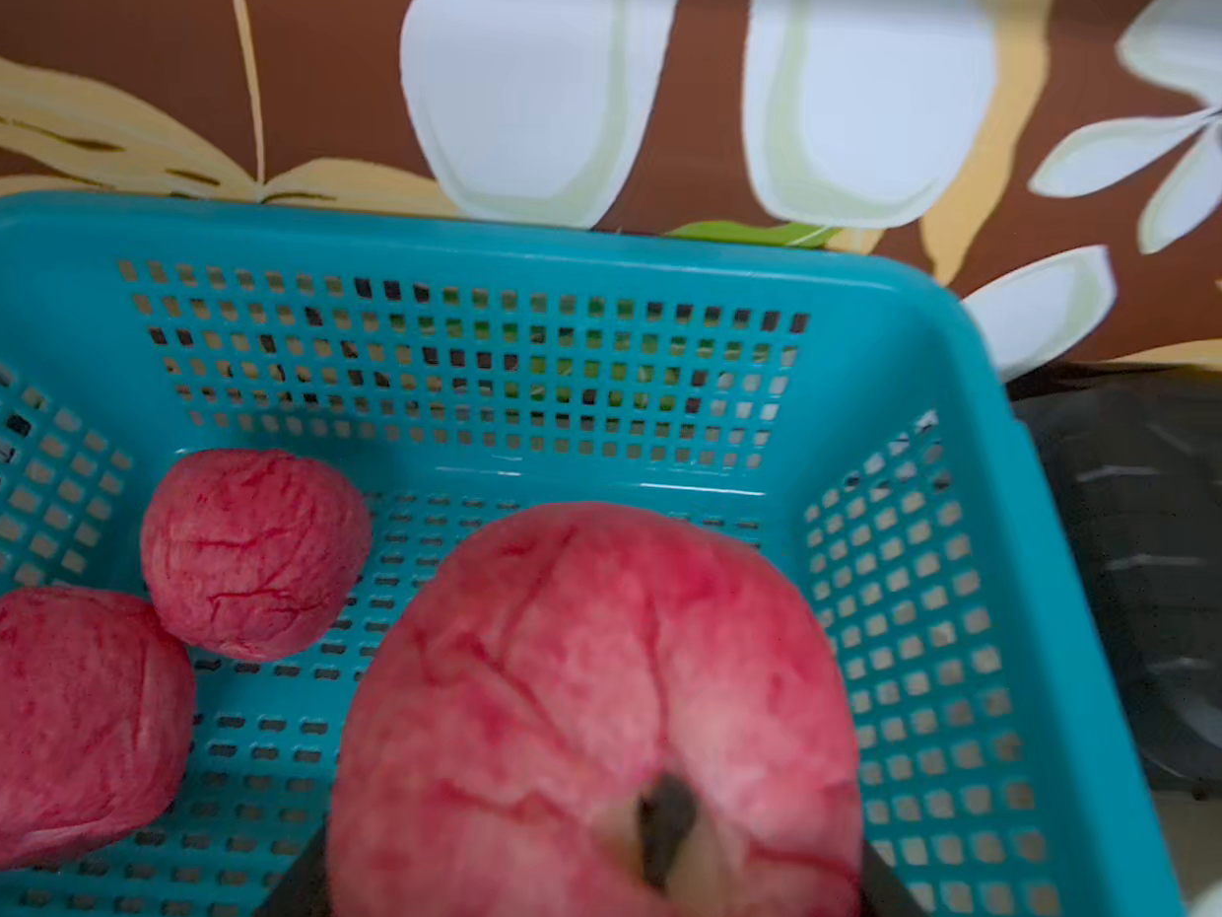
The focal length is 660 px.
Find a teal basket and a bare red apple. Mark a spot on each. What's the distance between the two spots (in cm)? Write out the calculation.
Teal basket: at (766, 393), depth ≈ 26.2 cm
Bare red apple: at (595, 812), depth ≈ 5.9 cm
Offset in the image plane ≈ 8.6 cm
Depth offset = 26.2 - 5.9 = 20.3 cm
Distance = √(offset in the image plane² + depth offset²) = √(8.6² + 20.3²) = 22.0 cm
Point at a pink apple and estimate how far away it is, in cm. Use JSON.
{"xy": [50, 714], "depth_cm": 17.9}
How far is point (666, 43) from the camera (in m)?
0.19
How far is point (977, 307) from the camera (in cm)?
27.3
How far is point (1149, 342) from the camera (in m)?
0.29
